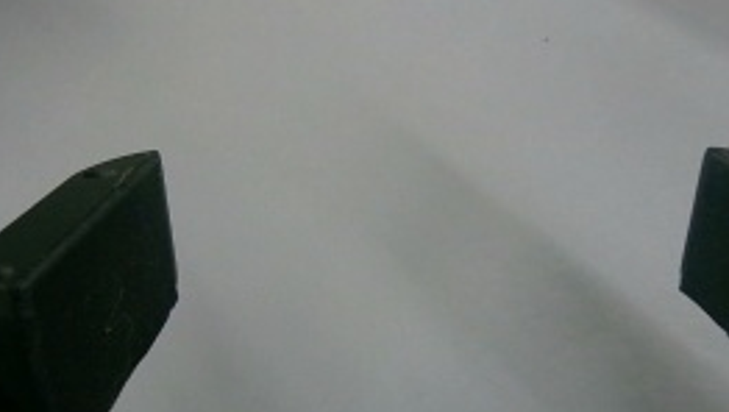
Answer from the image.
**Question:** How far does the camera sit from the surface at (29,162), in m?
**Answer:** 0.207

**Question:** How far does the camera sit from the surface at (482,357), in m?
**Answer:** 0.136

**Question:** How far does the camera sit from the surface at (182,87), in m?
**Answer:** 0.201

**Question:** How far does the camera sit from the surface at (29,93), in m?
**Answer:** 0.223

**Question:** How far does the camera sit from the surface at (452,179), in m?
**Answer:** 0.157

